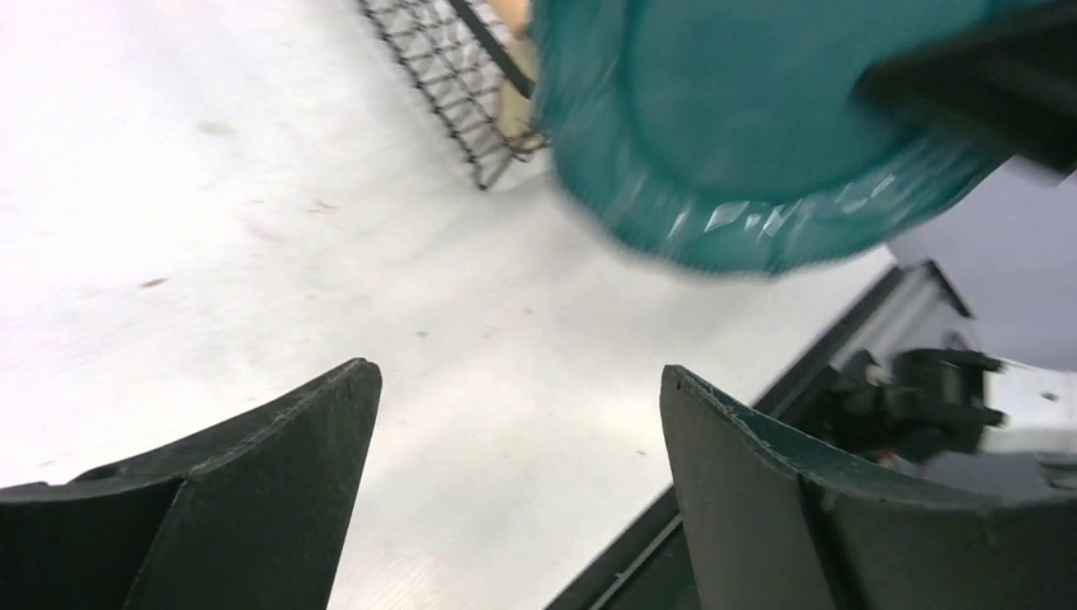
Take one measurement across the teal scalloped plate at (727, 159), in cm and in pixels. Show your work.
Physical span ≈ 16.0 cm
Opposite edges: (550, 137), (959, 137)
Apparent span = 959 - 550 = 409 px
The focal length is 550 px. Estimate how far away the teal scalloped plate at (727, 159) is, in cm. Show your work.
Distance = focal length × physical span / apparent span = 550 × 16.0 / 409 = 21.5 cm
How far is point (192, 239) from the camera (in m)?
0.387
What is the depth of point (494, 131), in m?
0.508
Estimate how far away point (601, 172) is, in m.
0.225
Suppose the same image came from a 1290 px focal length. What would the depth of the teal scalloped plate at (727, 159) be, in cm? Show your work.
Distance = focal length × physical span / apparent span = 1290 × 16.0 / 409 = 50.5 cm
